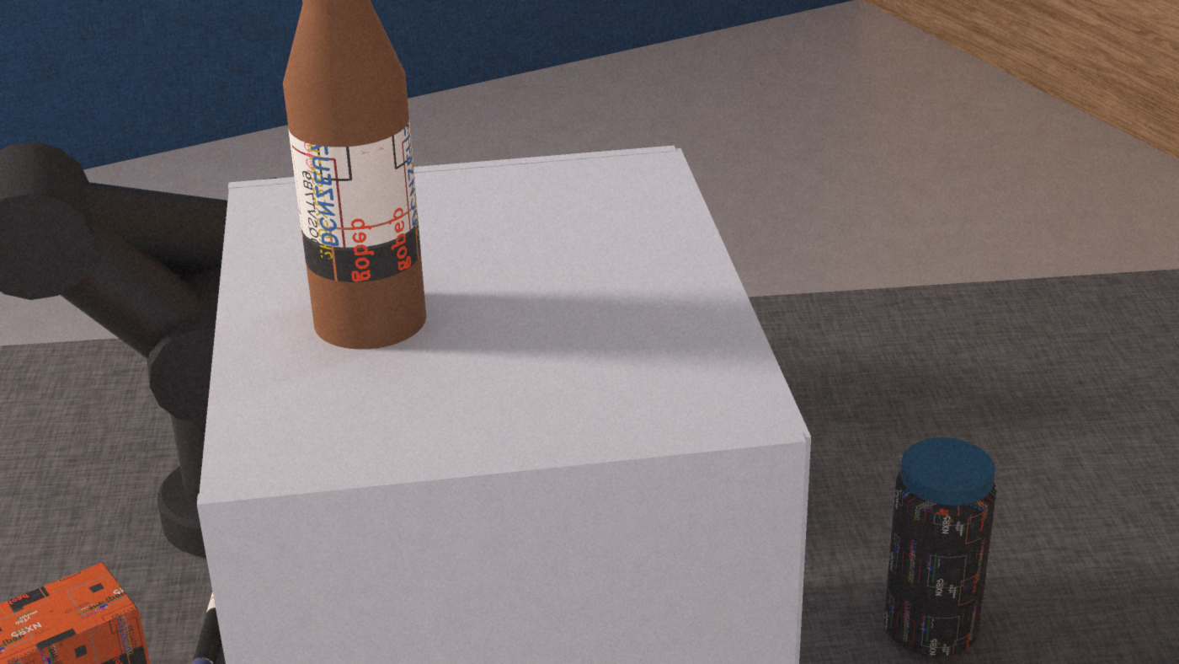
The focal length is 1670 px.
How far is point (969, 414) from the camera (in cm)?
145.3
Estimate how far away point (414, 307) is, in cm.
87.3
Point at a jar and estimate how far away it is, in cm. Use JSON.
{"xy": [940, 546], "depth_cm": 113.3}
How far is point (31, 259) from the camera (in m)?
1.147
